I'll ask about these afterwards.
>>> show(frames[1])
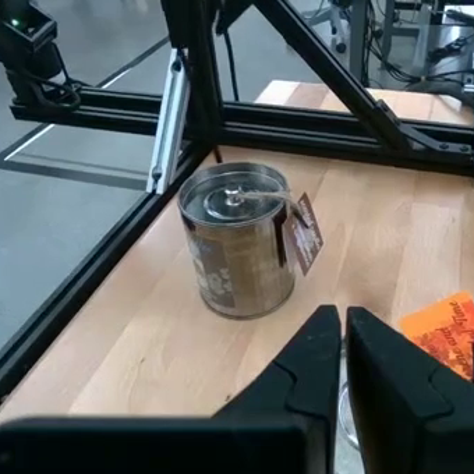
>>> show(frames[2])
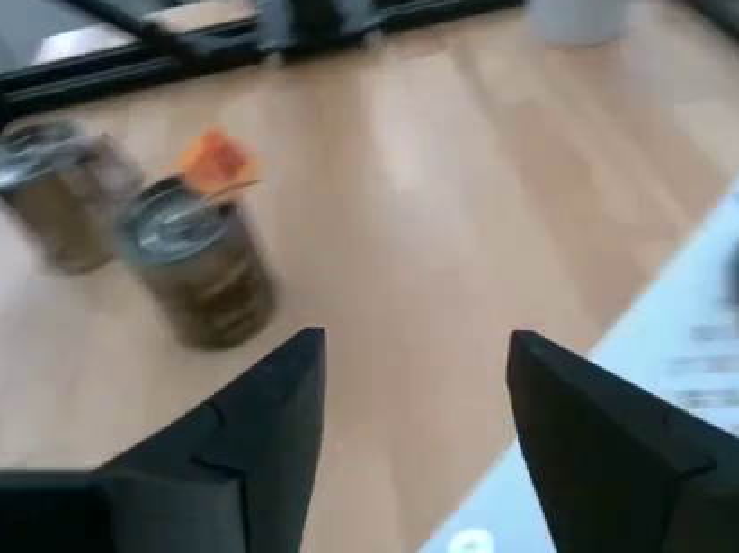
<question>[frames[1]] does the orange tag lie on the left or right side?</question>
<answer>Right.</answer>
